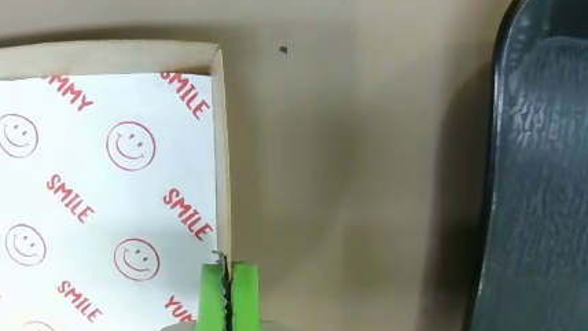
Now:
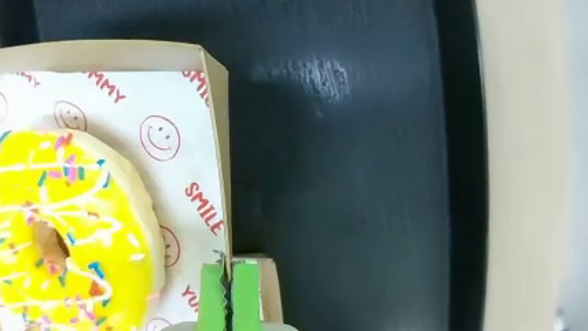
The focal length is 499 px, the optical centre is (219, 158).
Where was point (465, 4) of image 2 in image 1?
out of view
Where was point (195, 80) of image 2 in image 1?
moved
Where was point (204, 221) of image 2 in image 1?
moved
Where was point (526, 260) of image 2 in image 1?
out of view
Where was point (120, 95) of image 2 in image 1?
moved
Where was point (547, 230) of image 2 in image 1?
out of view
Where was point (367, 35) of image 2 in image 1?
out of view
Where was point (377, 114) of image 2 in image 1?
out of view
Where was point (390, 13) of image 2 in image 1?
out of view
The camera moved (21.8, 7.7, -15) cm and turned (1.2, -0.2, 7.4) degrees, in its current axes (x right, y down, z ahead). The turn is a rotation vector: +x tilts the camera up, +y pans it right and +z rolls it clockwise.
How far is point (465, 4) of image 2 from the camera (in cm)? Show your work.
Same point in image 1: out of view, so can't triangulate
Estimated depth ≈ 25.5 cm
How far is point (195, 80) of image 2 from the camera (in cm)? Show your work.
Same point in image 1: it moved, so can't triangulate
Estimated depth ≈ 15.8 cm
